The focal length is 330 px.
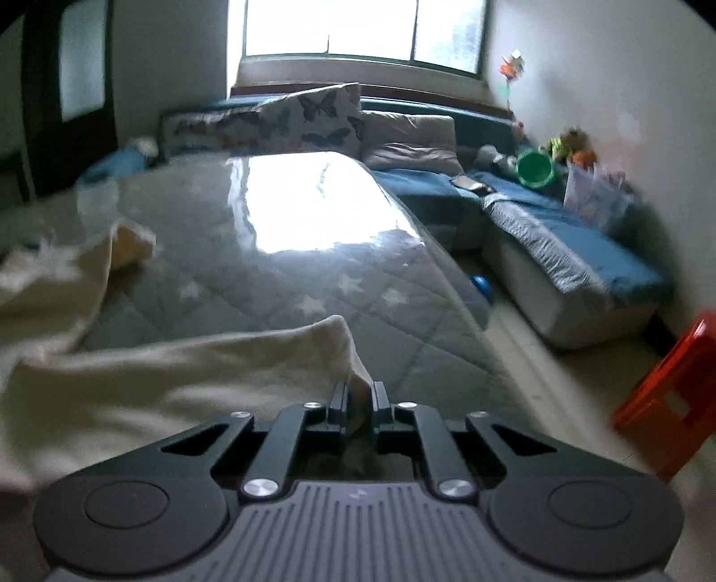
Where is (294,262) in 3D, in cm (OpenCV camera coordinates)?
(-5.4, -4.2, 28.1)

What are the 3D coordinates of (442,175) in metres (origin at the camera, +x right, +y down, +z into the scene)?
(0.448, -0.717, 1.620)

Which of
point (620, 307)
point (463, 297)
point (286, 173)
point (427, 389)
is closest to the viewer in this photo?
point (427, 389)

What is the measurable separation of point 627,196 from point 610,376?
0.85 m

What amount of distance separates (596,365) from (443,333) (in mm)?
1342

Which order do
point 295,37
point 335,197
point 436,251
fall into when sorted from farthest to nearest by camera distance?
point 295,37 → point 335,197 → point 436,251

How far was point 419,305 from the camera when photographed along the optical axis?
0.811 feet

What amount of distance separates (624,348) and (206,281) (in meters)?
1.72

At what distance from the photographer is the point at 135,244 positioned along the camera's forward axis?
254mm

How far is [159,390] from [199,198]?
0.34 meters

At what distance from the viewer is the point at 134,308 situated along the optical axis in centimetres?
21.9

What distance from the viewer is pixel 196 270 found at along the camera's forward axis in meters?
0.26

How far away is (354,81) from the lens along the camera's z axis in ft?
7.11

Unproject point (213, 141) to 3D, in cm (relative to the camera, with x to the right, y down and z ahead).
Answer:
(-77.9, -92.0, 151.8)

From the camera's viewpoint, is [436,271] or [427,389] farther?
[436,271]

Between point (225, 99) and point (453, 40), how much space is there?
2044 millimetres

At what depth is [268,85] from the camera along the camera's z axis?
1.79 metres

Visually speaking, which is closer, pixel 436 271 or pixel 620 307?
pixel 436 271

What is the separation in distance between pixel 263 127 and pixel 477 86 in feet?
6.62

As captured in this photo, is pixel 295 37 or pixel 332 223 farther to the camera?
pixel 295 37

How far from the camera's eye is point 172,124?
4.743ft

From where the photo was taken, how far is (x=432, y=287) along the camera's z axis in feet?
0.88

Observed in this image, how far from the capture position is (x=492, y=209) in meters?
1.43
